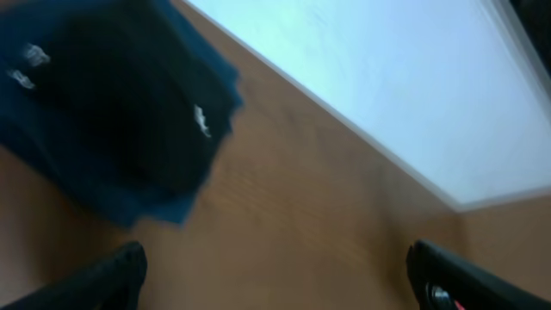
required lateral move for the navy-blue garment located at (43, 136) = left
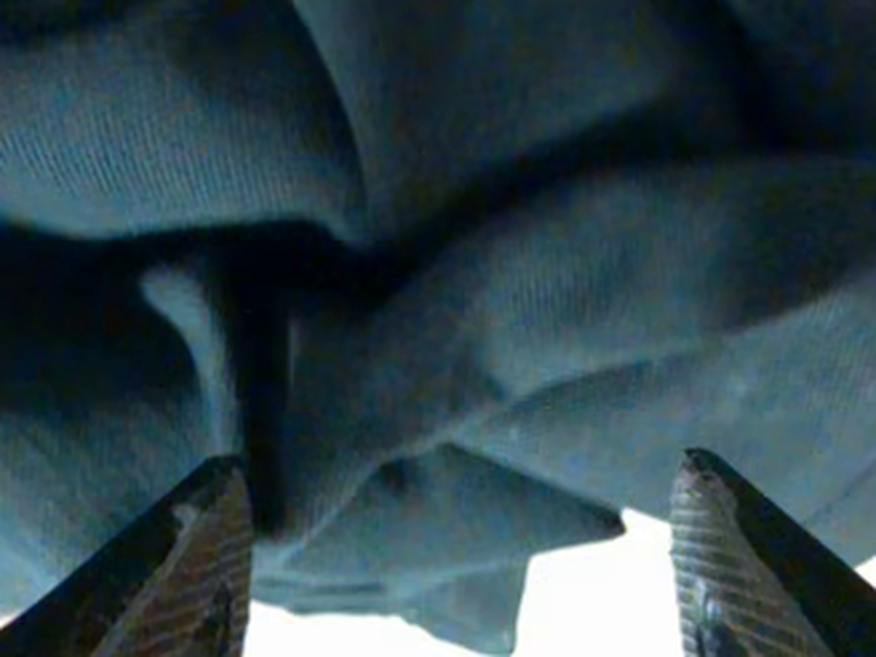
required lateral move for the black cloth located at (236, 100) = left
